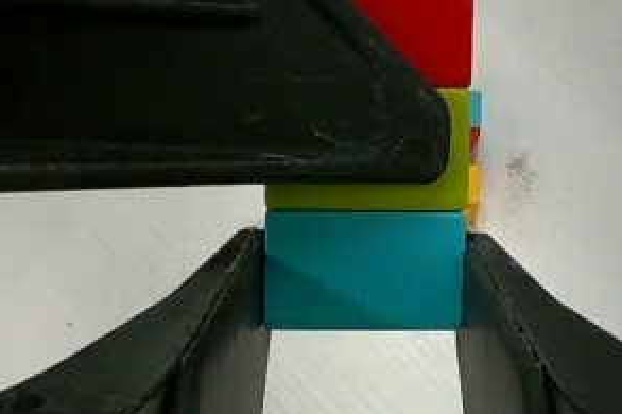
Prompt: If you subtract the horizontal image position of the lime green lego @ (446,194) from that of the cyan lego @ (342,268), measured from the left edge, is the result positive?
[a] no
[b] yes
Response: a

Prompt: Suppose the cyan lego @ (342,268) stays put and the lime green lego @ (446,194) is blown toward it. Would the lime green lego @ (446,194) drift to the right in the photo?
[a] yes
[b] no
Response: b

